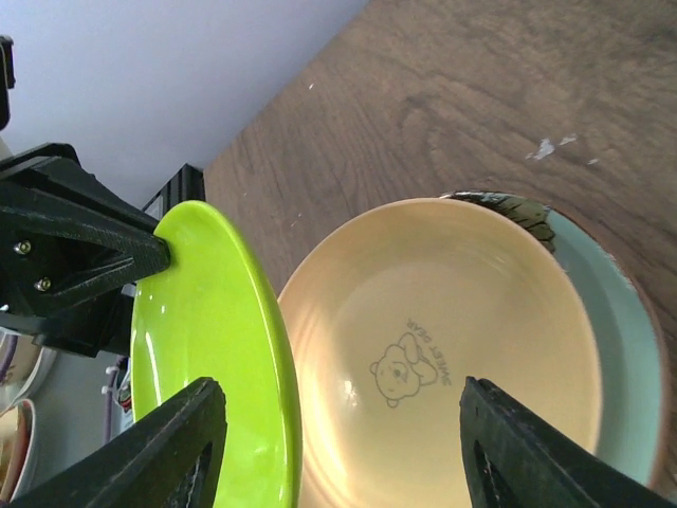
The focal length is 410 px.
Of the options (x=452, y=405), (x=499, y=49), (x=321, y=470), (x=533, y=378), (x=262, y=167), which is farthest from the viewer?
(x=262, y=167)

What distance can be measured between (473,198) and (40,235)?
0.738 feet

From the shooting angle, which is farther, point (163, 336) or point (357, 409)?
point (357, 409)

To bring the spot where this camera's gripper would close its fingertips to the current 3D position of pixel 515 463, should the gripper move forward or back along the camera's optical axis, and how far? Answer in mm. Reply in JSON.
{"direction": "back", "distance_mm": 28}

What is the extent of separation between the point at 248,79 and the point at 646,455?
1.987ft

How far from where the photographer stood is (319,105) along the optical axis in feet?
1.561

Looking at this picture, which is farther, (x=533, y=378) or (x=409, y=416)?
(x=409, y=416)

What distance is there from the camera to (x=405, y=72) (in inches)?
15.73

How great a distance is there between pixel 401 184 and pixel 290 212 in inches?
5.20

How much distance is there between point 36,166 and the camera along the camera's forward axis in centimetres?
19.6

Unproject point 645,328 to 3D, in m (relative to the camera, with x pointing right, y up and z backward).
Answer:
(0.125, -0.030, -0.165)

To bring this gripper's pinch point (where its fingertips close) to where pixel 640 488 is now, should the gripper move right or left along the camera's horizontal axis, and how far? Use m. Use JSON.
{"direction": "right", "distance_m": 0.037}

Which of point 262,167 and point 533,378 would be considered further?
point 262,167

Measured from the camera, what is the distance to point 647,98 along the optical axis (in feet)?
0.795

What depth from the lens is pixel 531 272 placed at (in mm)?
202

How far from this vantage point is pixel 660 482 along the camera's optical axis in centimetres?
17.3

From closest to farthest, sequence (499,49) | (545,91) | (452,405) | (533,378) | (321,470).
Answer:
(533,378) < (452,405) < (321,470) < (545,91) < (499,49)

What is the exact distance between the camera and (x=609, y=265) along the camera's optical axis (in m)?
0.182

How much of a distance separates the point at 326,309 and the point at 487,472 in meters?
0.210

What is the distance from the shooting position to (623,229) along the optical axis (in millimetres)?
222

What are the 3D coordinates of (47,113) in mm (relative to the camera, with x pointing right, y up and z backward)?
(-396, 192, -559)

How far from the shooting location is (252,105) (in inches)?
24.70

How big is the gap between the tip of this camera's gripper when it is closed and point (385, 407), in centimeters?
15.6

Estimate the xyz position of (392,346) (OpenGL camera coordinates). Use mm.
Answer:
(34, -56, -250)

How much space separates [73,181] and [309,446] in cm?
20.0

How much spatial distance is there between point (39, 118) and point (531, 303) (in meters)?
0.654

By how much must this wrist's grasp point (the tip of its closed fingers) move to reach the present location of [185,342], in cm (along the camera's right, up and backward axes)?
(-7.3, -0.8, -10.1)
